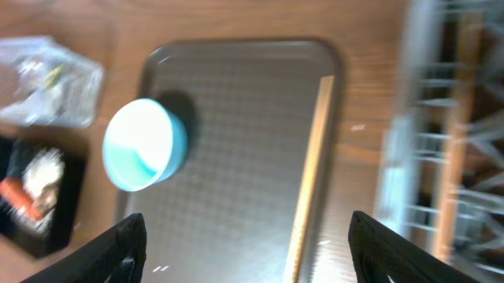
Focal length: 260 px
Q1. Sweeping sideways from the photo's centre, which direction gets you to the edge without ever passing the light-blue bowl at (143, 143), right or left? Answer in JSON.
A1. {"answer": "right"}

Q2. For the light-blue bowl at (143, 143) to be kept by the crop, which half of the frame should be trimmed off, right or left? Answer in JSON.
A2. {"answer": "right"}

